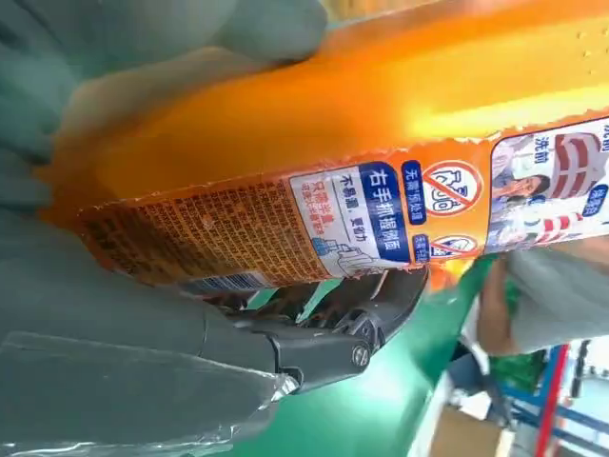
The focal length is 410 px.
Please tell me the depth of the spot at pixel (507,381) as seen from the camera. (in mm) 2129
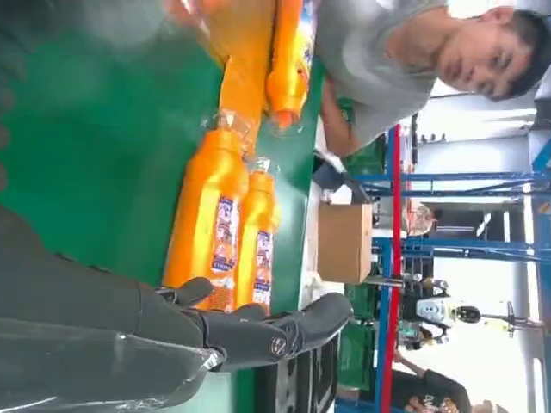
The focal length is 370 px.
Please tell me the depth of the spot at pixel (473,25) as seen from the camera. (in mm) 728
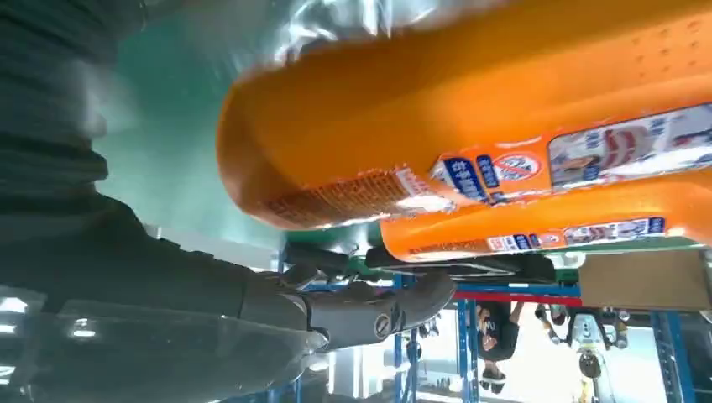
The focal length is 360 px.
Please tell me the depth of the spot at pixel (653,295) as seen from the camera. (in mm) 708
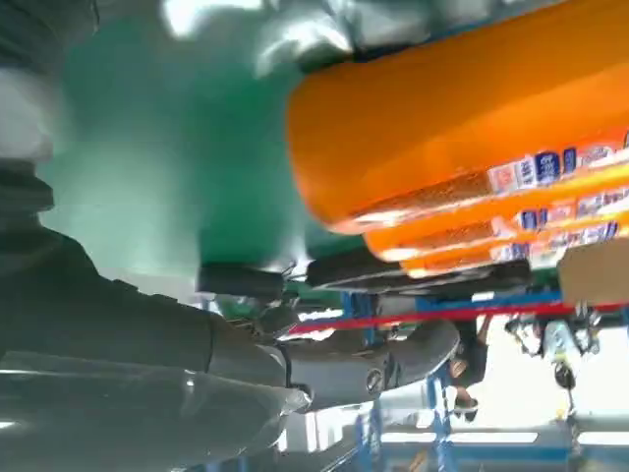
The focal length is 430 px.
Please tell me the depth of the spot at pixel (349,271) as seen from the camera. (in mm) 613
